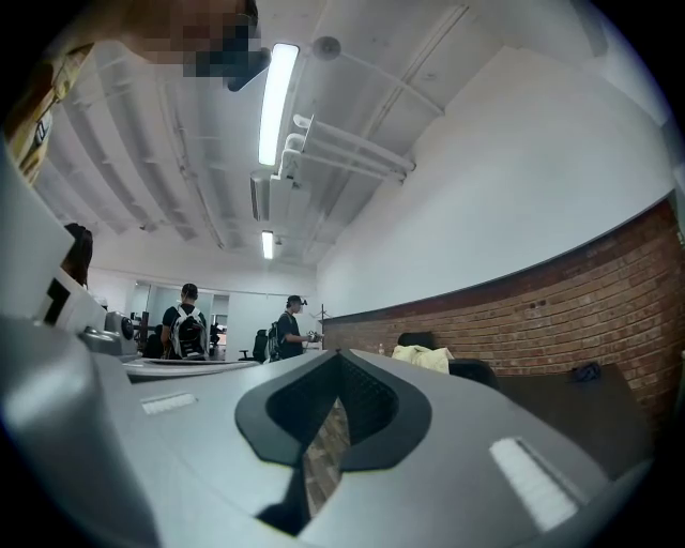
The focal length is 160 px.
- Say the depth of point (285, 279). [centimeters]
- 446.7 cm.
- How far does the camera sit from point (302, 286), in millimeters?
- 4576 mm.
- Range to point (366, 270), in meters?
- 2.382 m.
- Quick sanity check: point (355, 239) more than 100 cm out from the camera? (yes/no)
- Yes.
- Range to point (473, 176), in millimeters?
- 967 mm.
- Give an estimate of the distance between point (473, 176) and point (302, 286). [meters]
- 4.401 m.
